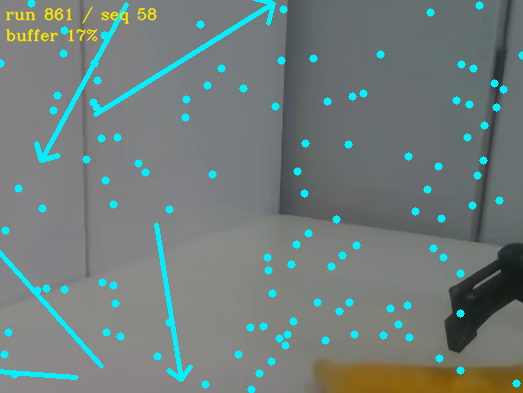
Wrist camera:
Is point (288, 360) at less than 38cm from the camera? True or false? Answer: false
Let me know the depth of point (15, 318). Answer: 62.4cm
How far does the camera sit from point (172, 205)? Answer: 86.1cm
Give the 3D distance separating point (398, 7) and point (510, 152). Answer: 21.1cm
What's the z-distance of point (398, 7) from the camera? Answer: 99.2cm
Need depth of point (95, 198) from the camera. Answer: 74.5cm
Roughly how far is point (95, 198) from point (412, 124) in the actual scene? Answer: 42.4cm
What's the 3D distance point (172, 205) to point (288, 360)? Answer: 33.2cm
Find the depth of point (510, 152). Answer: 95.3cm
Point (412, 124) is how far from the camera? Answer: 100.1cm
